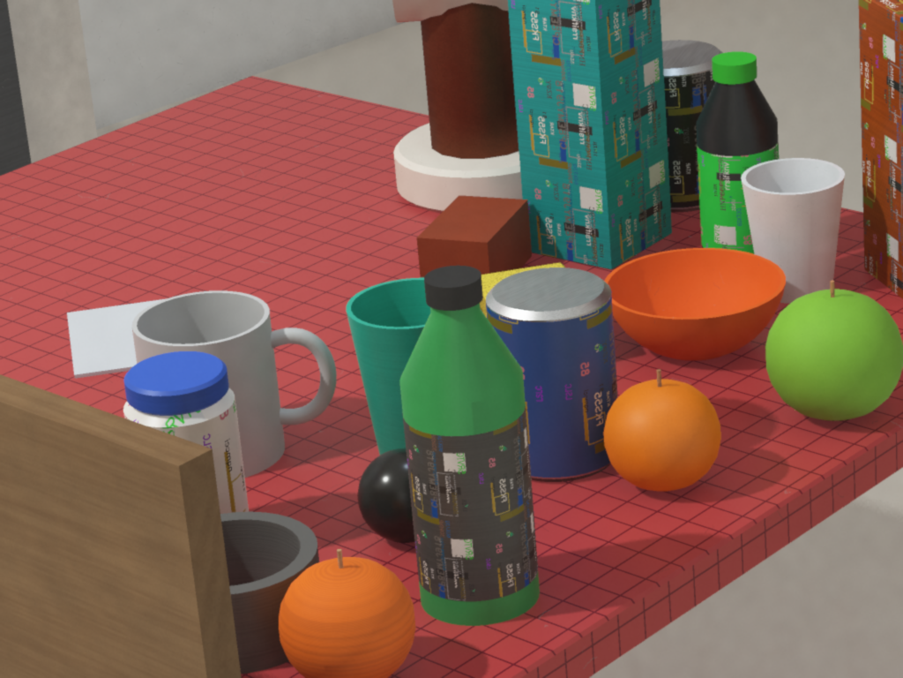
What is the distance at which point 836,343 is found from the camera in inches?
64.87

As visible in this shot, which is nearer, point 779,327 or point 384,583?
point 384,583

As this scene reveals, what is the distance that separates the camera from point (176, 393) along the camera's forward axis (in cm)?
154.0

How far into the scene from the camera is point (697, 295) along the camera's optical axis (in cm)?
184.6

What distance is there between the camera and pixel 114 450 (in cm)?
124.2

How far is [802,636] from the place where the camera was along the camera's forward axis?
275.6 cm

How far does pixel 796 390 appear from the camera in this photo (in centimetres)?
166.4

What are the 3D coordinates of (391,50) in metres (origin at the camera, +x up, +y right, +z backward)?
(0.477, -0.099, -4.608)

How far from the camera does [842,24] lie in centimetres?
454.4

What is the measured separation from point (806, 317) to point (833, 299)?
0.021m

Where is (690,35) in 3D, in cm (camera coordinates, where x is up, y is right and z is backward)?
(49.6, 39.2, -455.3)

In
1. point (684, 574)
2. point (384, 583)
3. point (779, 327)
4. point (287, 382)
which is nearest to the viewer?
point (384, 583)

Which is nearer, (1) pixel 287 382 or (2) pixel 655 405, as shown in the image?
(2) pixel 655 405

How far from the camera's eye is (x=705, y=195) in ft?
6.236

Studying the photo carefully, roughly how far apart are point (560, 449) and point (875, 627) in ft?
3.949

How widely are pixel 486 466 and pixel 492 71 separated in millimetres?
637

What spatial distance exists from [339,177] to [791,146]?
1976 mm
